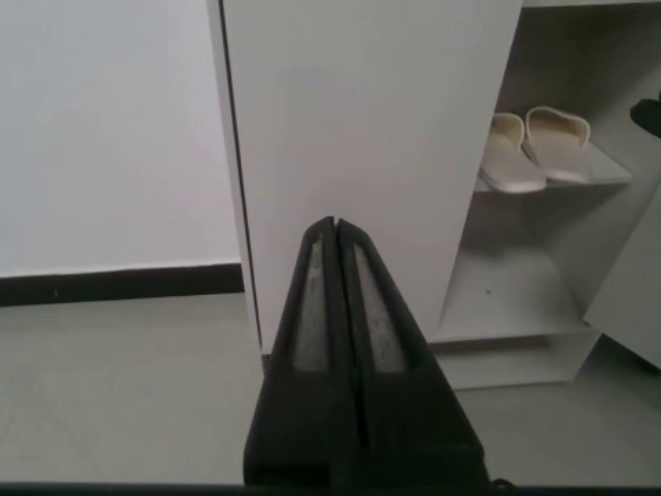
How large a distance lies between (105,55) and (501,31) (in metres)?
0.491

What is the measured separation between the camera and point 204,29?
1.902ft

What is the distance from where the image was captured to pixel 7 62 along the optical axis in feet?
1.878

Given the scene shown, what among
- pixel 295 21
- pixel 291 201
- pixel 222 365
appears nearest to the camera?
pixel 295 21

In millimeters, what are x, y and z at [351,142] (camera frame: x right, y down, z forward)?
(18, -95, 413)

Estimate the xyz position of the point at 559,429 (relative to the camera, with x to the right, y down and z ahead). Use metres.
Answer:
(0.339, 0.269, 0.693)

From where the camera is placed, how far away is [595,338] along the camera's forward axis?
0.666 metres

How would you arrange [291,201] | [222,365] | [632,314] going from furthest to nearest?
[222,365] → [632,314] → [291,201]

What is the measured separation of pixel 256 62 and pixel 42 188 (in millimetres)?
523

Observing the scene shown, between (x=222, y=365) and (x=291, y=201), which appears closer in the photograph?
(x=291, y=201)

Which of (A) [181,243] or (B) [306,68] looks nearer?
(B) [306,68]

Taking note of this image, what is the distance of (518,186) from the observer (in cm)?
53.1

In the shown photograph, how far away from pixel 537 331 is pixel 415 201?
1.036 feet

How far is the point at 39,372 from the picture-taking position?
71.4cm

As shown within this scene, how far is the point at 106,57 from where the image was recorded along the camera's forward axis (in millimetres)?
586

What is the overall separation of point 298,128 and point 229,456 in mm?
473

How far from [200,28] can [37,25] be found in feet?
0.675

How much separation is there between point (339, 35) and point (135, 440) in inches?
23.67

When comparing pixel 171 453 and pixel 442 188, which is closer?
pixel 442 188

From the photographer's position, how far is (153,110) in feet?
2.091

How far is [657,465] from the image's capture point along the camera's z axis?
665mm

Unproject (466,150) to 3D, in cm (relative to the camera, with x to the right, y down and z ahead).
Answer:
(12.7, -9.2, 44.1)

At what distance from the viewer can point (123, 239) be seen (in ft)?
2.511
